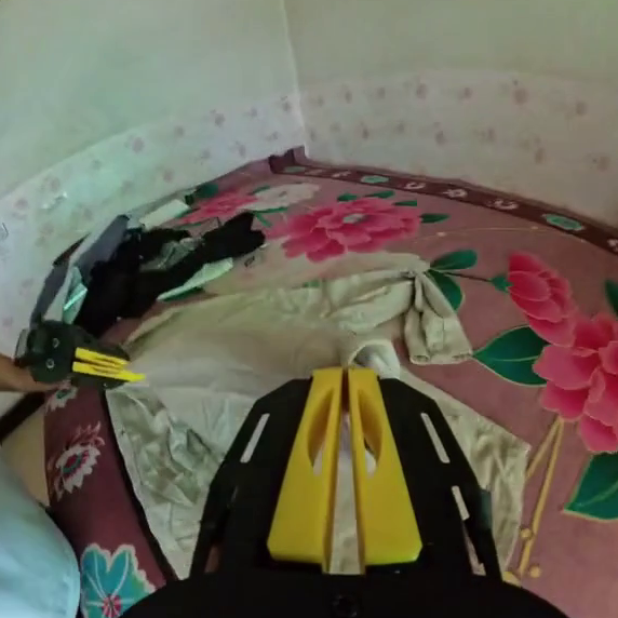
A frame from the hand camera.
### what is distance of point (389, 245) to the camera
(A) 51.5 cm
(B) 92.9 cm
(B) 92.9 cm

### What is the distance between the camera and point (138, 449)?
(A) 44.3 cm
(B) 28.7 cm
(A) 44.3 cm

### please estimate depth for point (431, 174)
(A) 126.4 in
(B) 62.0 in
(B) 62.0 in

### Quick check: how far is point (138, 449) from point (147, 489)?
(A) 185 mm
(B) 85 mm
(B) 85 mm

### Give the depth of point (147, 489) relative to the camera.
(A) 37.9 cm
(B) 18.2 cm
(A) 37.9 cm

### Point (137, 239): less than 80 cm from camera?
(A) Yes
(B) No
(B) No

